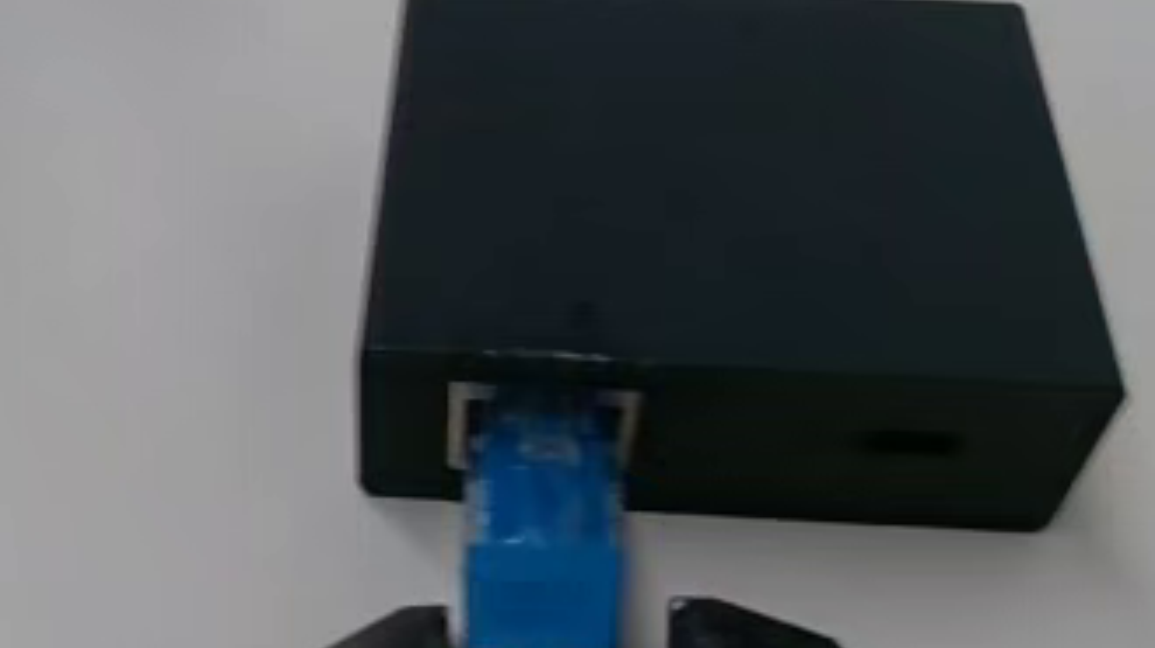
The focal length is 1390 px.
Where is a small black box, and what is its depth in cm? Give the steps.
Position in the image: (778, 218)
Edges: (377, 235), (1091, 271)
Size in pixels = √((1091 − 377)² + (271 − 235)²) = 715 px
Actual size ≈ 5.5 cm
Depth = focal length × actual size / size in pixels = 1390 × 5.5 / 715 = 10.7 cm
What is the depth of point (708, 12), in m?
0.120
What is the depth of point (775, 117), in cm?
11.3
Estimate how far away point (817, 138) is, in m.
0.112
